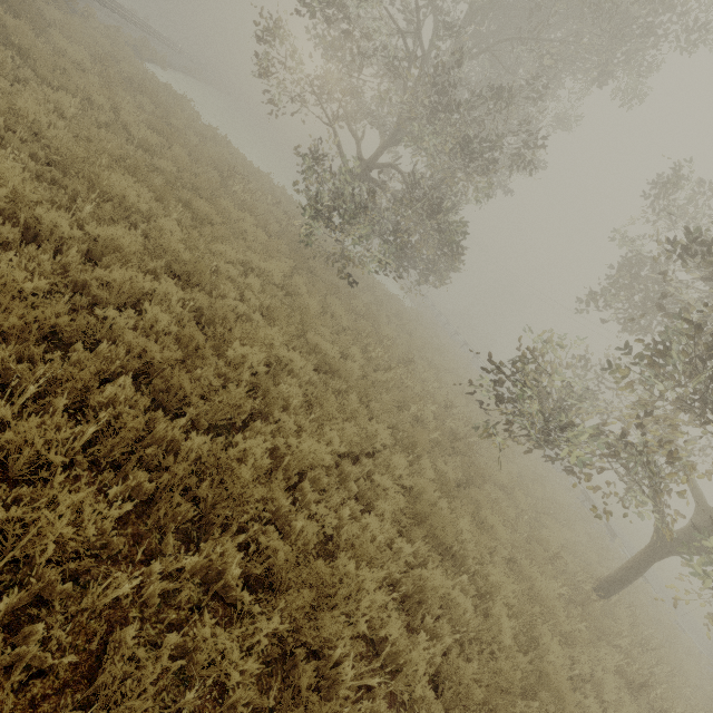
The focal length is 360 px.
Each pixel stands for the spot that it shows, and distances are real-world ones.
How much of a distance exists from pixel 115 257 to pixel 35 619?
4159 mm

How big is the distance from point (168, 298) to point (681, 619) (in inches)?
968

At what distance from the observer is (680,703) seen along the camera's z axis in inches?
317

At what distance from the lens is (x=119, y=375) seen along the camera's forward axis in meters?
3.88

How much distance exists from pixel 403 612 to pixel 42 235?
640 centimetres

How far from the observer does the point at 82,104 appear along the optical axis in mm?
7801

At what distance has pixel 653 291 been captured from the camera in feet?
36.4

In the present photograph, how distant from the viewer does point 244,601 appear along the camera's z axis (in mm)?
2887

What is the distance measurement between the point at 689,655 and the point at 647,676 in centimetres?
848

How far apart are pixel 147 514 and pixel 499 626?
5355 millimetres

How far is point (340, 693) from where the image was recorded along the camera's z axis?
3023 millimetres

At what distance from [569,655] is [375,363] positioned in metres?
6.98

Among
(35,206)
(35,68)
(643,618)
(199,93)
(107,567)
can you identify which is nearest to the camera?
(107,567)

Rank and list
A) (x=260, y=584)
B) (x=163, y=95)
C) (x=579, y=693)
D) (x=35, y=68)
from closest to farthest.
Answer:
(x=260, y=584), (x=579, y=693), (x=35, y=68), (x=163, y=95)

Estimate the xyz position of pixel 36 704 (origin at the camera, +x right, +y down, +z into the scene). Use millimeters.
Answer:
(-1787, 1943, 1989)

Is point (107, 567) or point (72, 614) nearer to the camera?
point (72, 614)

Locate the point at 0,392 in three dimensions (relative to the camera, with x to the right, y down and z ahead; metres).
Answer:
(-2.89, 0.29, 2.89)

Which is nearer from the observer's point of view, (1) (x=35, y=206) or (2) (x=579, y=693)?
(1) (x=35, y=206)

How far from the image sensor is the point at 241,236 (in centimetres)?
927

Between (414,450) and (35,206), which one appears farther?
(414,450)

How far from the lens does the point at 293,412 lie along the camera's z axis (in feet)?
18.4

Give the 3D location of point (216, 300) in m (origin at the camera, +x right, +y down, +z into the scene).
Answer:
(-2.38, -0.96, 6.07)
